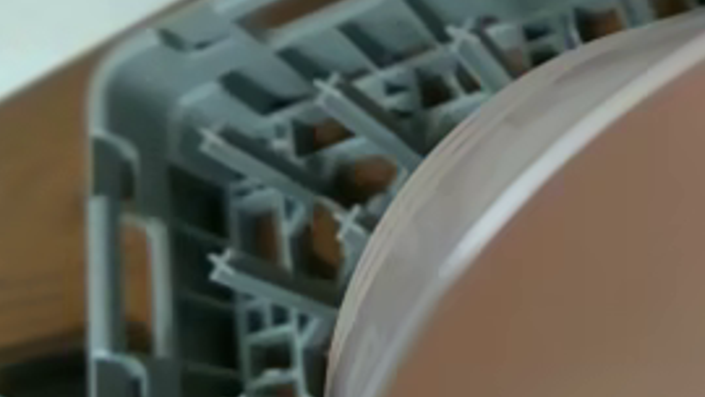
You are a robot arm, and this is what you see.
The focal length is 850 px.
Ranking point [71, 111] and point [322, 134] by depth, the farther comes out as point [71, 111].
The depth of point [155, 9] is 499 millimetres.
Seen from the camera, point [48, 82] lies at a depth of 533 millimetres.
